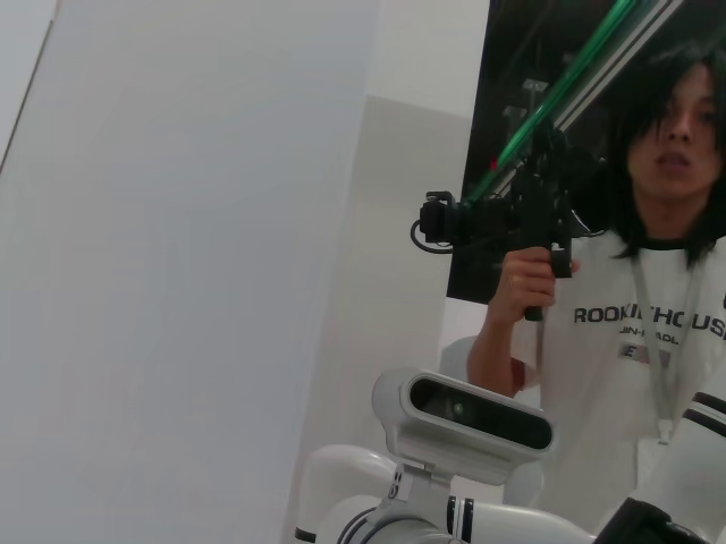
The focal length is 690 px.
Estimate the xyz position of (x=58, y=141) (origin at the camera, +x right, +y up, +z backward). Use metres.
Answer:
(-0.332, 0.151, -0.780)

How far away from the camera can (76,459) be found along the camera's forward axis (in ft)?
2.294

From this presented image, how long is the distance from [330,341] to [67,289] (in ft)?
3.869

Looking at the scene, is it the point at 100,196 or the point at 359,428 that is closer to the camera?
the point at 100,196

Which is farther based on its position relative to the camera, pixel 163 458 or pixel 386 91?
pixel 386 91

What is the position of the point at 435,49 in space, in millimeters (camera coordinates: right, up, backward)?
(262, 746, -2288)

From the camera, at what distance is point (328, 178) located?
2.824 feet

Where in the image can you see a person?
(652, 319)

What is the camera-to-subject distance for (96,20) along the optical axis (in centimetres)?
83.3

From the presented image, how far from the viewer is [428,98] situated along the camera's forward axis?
87.36 inches

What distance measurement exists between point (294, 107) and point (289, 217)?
0.148 metres

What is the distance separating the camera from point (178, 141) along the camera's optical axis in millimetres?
820

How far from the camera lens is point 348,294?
1941 millimetres

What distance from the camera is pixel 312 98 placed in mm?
884

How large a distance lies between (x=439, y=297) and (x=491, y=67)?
12.213 feet

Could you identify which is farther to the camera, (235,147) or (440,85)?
(440,85)

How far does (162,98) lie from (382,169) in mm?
1316

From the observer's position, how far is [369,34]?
931 mm
